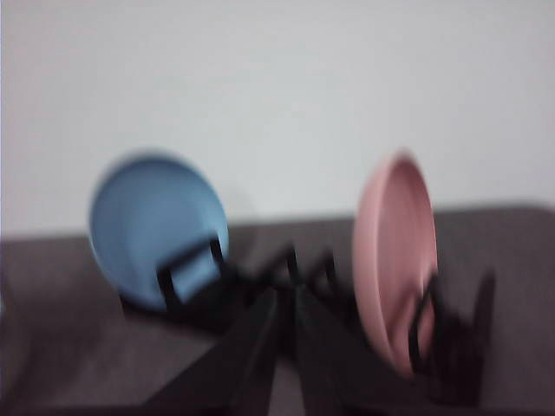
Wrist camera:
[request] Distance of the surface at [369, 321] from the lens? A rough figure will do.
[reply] 28 cm.
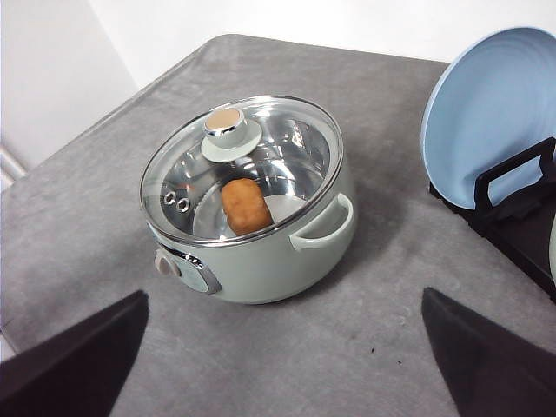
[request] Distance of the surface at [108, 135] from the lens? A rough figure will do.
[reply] 83 cm.
